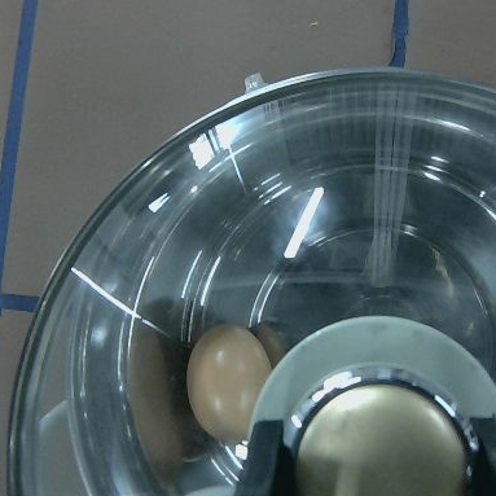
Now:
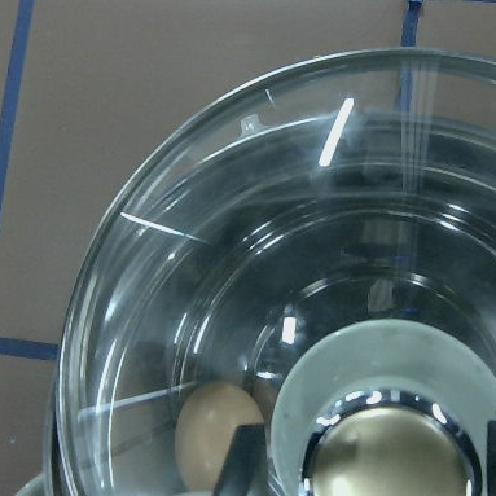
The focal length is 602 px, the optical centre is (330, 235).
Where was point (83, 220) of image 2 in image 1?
[93, 184]
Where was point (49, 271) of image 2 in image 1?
[62, 232]
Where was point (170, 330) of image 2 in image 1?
[178, 276]
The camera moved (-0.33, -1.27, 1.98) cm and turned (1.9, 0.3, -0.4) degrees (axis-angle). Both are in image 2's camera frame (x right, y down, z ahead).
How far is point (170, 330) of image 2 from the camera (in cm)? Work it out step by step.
In image 1: (178, 276)
Lens distortion: small
With the camera's turn undone = (178, 276) rotated by (-1.9, -0.3, 0.4) degrees = (174, 295)
Shift in y = 295 − 330 = -35 px
Pixels from centre = 295 − 235 = 60 px
Depth = (focal length × move down − pixels from centre × move ahead) ÷ shift = (602 × (-1.27) − 60 × 1.98) ÷ (-35) = (-764.54 − 118.8) ÷ (-35) = -883.34 ÷ (-35) = 25.2 cm
